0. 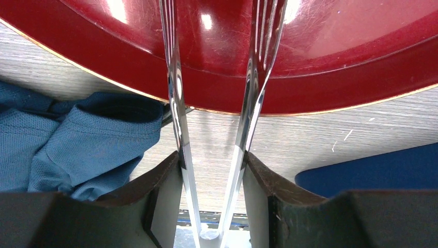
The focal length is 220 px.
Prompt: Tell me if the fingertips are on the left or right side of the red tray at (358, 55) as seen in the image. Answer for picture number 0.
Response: Left

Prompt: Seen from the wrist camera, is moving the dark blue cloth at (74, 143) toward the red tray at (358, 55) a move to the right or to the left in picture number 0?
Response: Right

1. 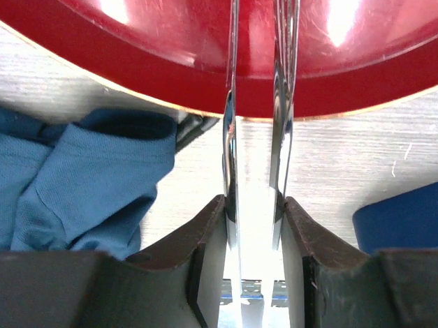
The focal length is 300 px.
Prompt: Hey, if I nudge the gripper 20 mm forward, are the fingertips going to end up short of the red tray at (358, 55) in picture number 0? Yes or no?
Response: Yes

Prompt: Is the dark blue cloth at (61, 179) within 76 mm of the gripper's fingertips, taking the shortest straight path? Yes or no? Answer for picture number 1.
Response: No

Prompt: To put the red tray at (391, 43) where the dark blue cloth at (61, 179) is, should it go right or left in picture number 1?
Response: Left

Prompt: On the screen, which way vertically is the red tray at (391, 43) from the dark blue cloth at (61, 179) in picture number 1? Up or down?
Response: Up

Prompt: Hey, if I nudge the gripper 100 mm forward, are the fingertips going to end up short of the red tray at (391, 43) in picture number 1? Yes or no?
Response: No

